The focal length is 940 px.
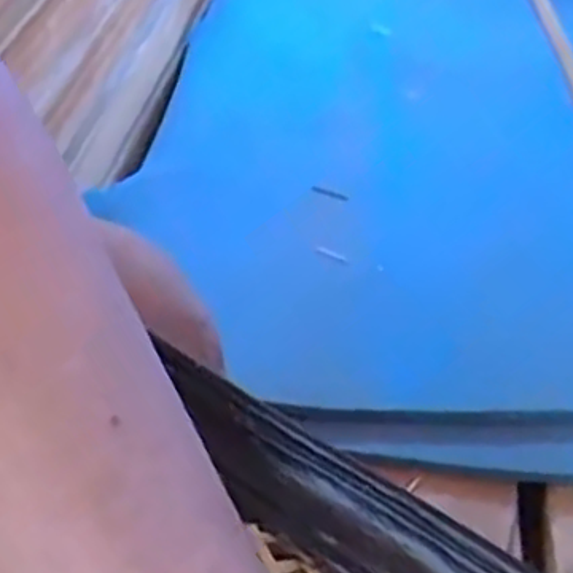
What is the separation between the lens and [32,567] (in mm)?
172

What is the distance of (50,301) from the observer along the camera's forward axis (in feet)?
0.611

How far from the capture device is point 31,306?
0.607 feet

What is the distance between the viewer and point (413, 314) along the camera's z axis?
56.48 inches

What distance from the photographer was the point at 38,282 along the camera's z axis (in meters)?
0.187

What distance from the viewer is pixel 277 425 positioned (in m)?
0.244

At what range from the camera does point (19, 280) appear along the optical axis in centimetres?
18.6

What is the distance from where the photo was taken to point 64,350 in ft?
0.600

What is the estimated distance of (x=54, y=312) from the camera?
0.186 meters
